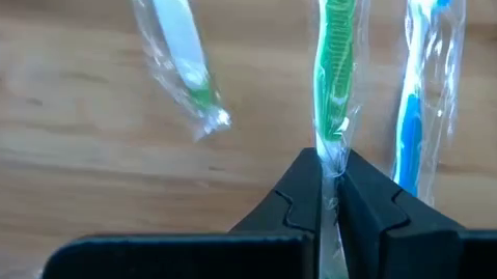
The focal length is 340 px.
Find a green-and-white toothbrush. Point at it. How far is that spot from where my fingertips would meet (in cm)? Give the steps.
Where the fingertips would meet: at (331, 158), depth ~ 10.9 cm
Green-and-white toothbrush: at (172, 19), depth ~ 14.5 cm
Forward = object depth - fingertip depth = 14.5 - 10.9 = 3.6 cm
Right of the fingertips ~ -6.5 cm
Down from the fingertips ~ -5.4 cm
Total distance = sqrt(forward**2 + right**2 + down**2) = sqrt(3.6**2 + (-6.5)**2 + (-5.4)**2) = 9.2 cm
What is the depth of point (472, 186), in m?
0.14
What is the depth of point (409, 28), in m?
0.15
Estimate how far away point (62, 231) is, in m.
0.13
